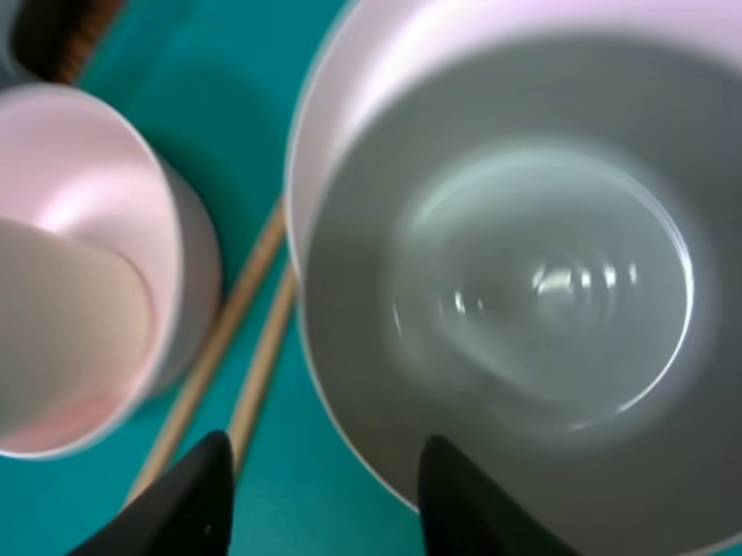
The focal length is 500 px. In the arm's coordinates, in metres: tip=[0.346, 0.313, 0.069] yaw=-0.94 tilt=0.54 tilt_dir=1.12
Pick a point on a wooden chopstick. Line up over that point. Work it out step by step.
Wooden chopstick: pixel (271, 238)
Going straight down, the gripper lands at: (366, 411)
Offset right in the image ≈ -0.042 m
Offset up in the image ≈ 0.052 m
Image right, in the arm's axes = (cos(yaw), sin(yaw)) = (cos(-0.94), sin(-0.94)) = (0.590, -0.808)
Image up, in the arm's axes = (-sin(yaw), cos(yaw)) = (0.808, 0.590)
Move = offset right × image right + offset up × image up = -0.042 × (0.590, -0.808) + 0.052 × (0.808, 0.590) = (0.017, 0.065) m
New position = tip + move = (0.346, 0.313) + (0.017, 0.065) = (0.363, 0.378) m
Length of the move = √(0.017² + 0.065²) = 0.067 m
Lined up before moving (within 0.02 m)? 0.067 ≥ 0.02, so no
